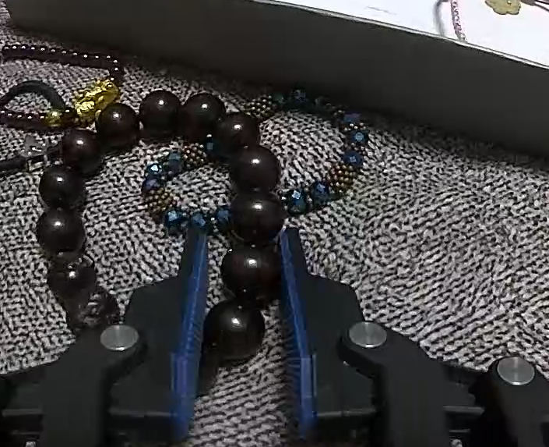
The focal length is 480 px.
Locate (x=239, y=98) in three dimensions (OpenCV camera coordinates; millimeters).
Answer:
(-12, -42, 158)

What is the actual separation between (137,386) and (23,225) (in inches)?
3.29

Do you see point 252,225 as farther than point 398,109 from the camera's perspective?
No

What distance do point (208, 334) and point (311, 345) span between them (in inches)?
1.32

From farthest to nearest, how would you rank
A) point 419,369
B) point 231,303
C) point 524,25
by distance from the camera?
point 524,25 > point 231,303 > point 419,369

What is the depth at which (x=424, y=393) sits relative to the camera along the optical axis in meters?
0.072

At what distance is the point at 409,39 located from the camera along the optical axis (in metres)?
0.119

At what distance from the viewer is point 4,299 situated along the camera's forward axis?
12.1 cm

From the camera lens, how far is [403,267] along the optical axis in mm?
121

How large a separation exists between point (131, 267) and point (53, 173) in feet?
0.125

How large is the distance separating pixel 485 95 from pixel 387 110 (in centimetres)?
3.3

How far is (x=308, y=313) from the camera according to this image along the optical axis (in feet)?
0.310

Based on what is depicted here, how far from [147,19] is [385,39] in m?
0.084

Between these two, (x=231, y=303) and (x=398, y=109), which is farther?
(x=398, y=109)

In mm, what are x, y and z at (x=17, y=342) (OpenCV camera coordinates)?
(-68, 35, 115)

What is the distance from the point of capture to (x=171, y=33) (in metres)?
0.154

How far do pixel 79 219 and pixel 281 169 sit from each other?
0.061m

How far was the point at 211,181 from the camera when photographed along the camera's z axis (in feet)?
0.463

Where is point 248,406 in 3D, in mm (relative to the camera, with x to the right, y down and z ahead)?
(-6, 43, 108)

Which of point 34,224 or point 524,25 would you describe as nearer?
point 34,224

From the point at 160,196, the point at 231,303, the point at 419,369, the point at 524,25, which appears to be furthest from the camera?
the point at 524,25

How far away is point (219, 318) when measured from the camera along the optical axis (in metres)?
0.111

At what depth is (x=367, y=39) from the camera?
125 millimetres
